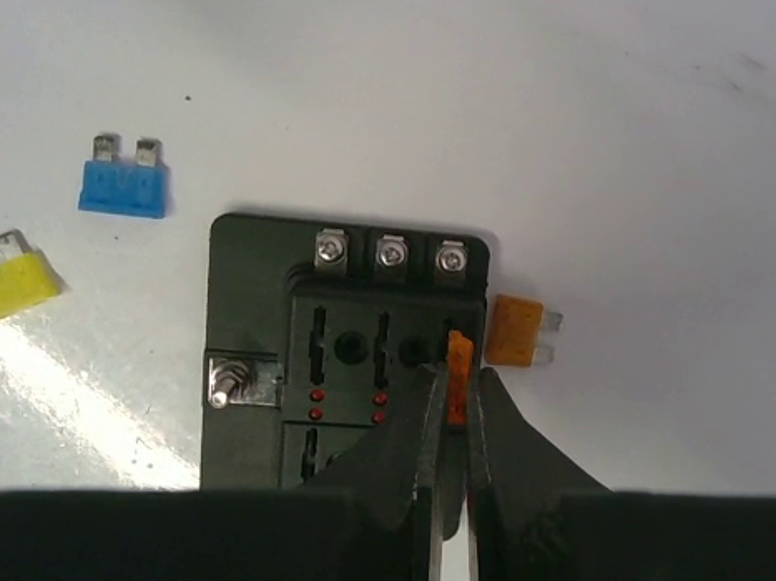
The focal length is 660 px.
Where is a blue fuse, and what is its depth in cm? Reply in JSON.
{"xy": [118, 188], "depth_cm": 15.9}
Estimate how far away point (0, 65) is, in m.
0.154
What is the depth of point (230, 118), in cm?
16.1
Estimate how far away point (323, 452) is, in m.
0.158
